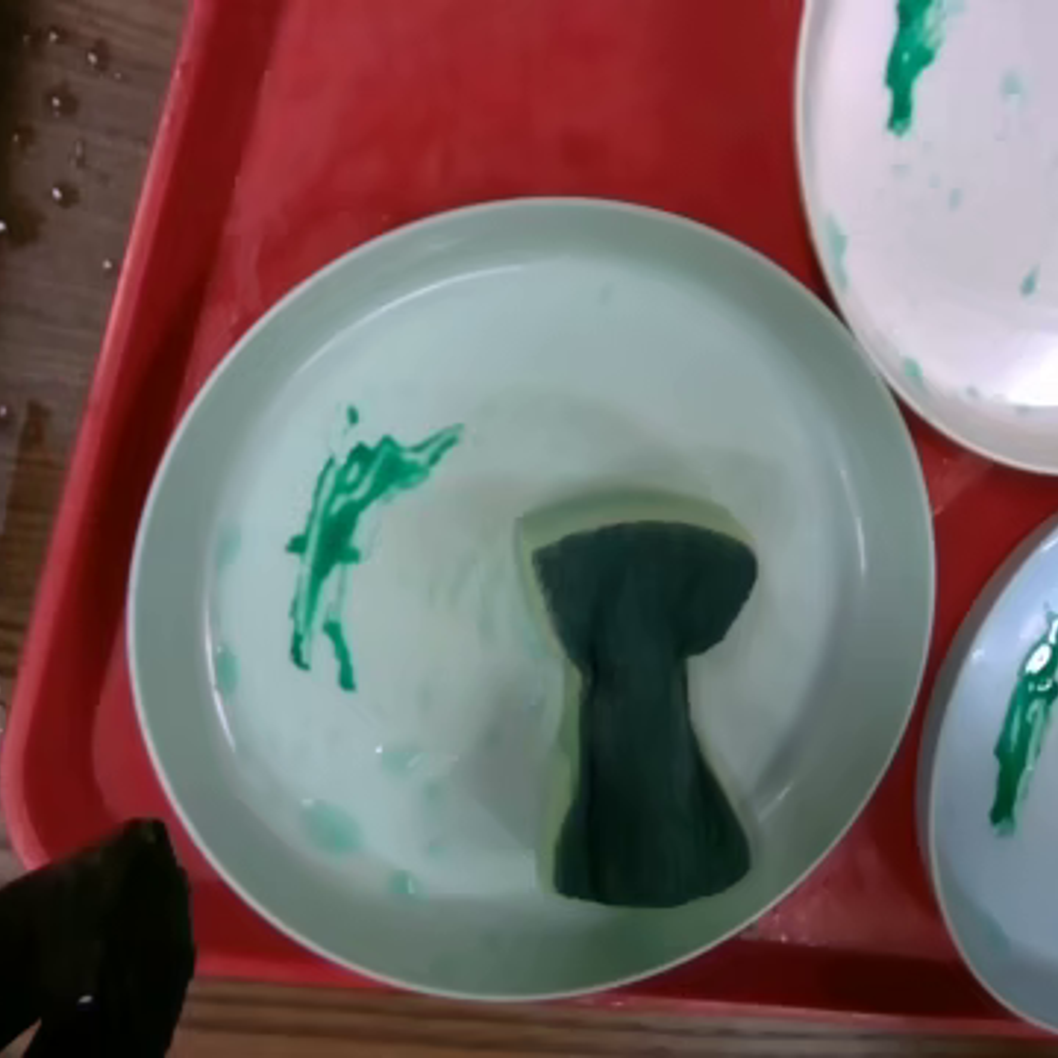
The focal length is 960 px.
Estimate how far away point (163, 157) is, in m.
0.184
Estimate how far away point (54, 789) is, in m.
0.199
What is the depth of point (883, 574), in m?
0.253
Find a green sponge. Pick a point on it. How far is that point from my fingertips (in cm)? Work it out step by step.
Where the fingertips would meet: pixel (656, 870), depth: about 9.5 cm
Green sponge: pixel (636, 559), depth: about 20.5 cm
Ahead = object depth - fingertip depth = 20.5 - 9.5 = 11.0 cm
Right of the fingertips: about -0.5 cm
Down from the fingertips: about -2.8 cm
Distance = sqrt(ahead^2 + right^2 + down^2) = sqrt(11.0^2 + (-0.5)^2 + (-2.8)^2) = 11.4 cm
